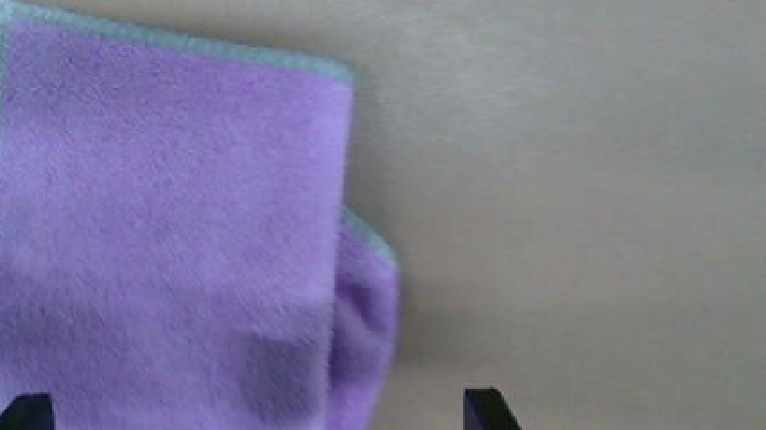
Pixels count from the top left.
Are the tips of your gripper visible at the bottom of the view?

Yes, two dark tips are visible along the bottom edge.

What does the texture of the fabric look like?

It looks soft and fuzzy, with a short, plush pile.

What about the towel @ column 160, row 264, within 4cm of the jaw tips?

Nope

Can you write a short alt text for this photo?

A folded purple cloth with teal edging lies on a plain greyish-beige surface, with dark gripper tips at the bottom.

